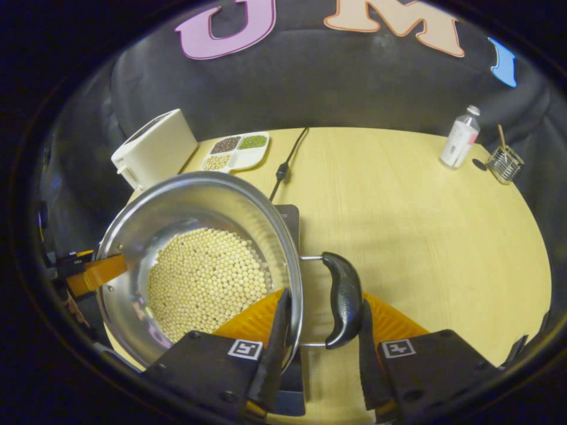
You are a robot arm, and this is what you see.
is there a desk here Yes
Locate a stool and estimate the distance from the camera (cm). I don't see a stool.
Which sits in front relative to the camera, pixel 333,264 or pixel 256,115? Pixel 333,264 sits closer.
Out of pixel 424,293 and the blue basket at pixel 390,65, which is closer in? There isn't a blue basket in this view.
